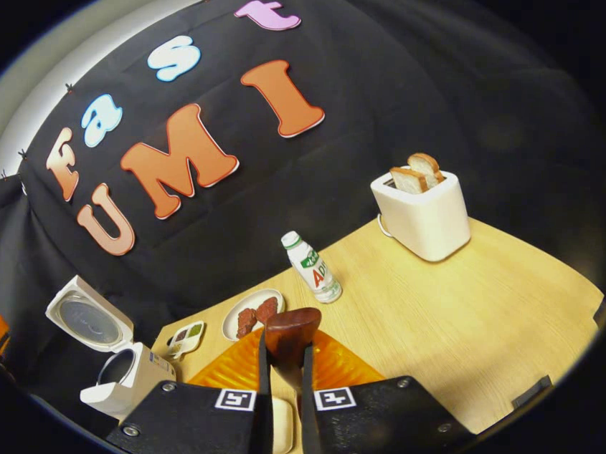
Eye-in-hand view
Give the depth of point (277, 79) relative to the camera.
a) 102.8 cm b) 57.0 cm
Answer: b)
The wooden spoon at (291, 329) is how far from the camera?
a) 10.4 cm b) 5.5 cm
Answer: a)
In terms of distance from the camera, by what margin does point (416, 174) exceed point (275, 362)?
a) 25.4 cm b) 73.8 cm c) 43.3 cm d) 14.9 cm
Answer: a)
